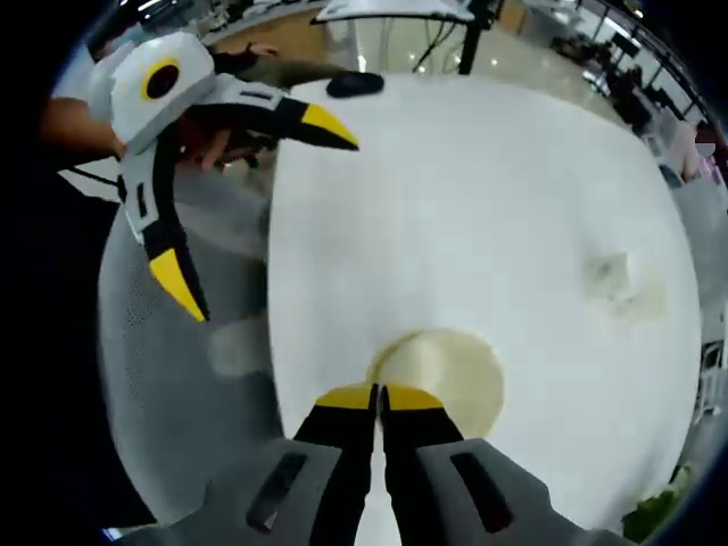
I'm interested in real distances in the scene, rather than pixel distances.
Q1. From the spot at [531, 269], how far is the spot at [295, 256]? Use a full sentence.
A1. The direct distance between the spot at [531, 269] and the spot at [295, 256] works out to 27.0 centimetres.

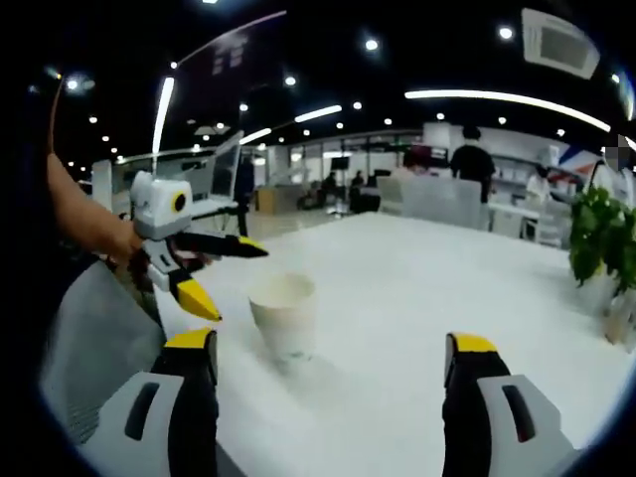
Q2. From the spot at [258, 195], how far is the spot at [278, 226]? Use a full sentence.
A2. The direct distance between the spot at [258, 195] and the spot at [278, 226] works out to 165.6 centimetres.

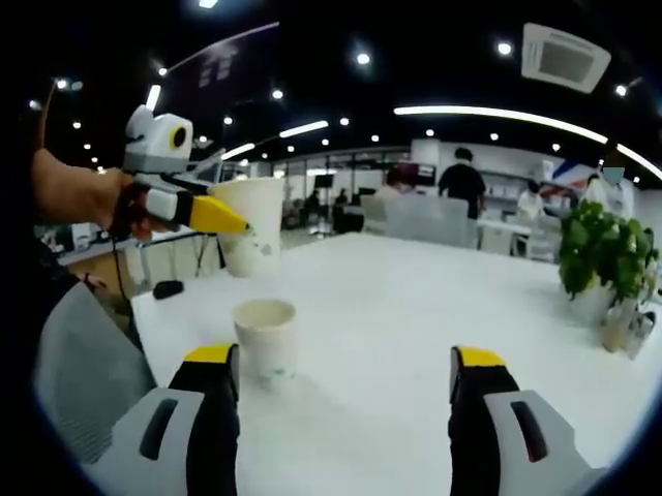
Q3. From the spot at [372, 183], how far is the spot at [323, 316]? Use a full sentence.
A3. The direct distance between the spot at [372, 183] and the spot at [323, 316] works out to 531.8 centimetres.

